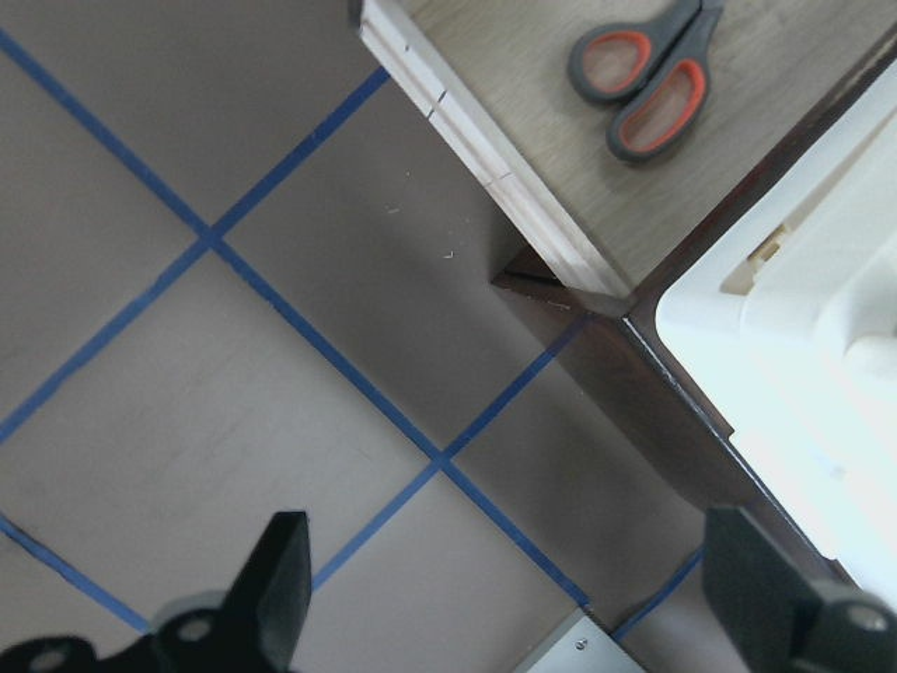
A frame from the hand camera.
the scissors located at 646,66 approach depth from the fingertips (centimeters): 20
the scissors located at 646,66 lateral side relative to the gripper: right
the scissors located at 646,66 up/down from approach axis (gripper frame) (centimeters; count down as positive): -18
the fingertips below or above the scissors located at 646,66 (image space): below
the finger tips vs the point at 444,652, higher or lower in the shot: higher
